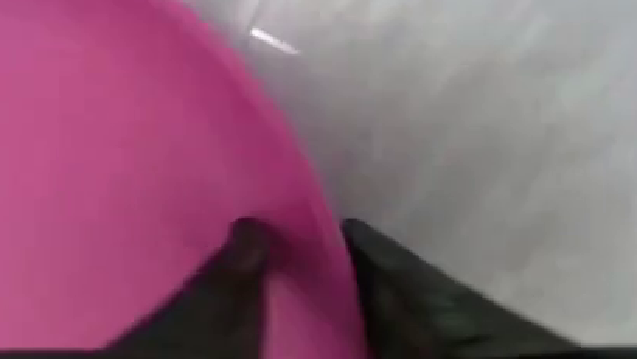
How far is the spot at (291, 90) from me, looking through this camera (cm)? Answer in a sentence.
The spot at (291, 90) lies at roughly 10.7 centimeters from the camera.
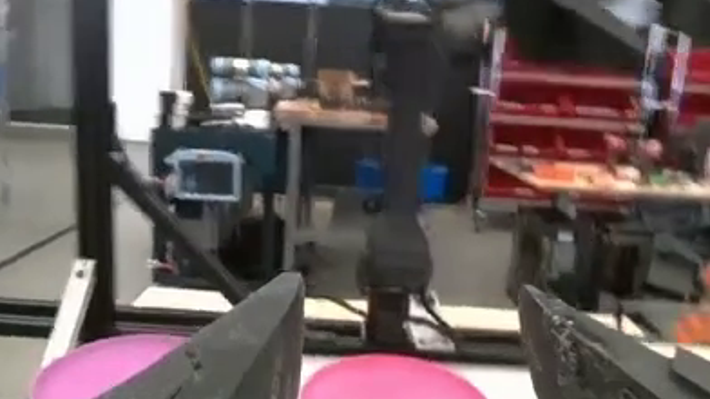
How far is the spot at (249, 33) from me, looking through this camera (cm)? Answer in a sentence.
The spot at (249, 33) lies at roughly 469.8 centimeters from the camera.
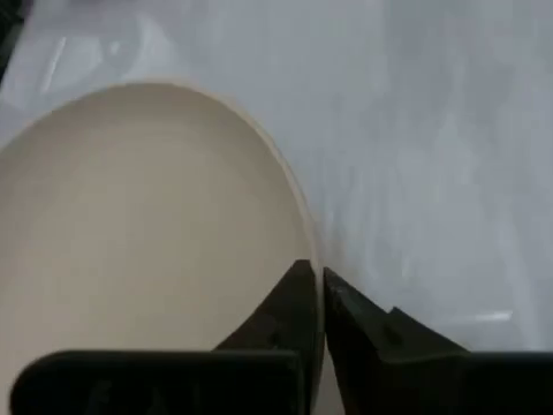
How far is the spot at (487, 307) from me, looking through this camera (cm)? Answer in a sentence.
The spot at (487, 307) lies at roughly 12.5 centimeters from the camera.
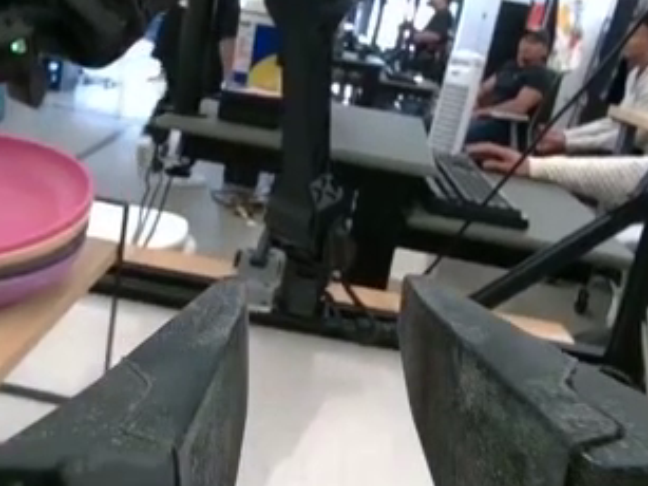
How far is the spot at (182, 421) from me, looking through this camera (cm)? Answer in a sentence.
The spot at (182, 421) lies at roughly 6.4 centimeters from the camera.
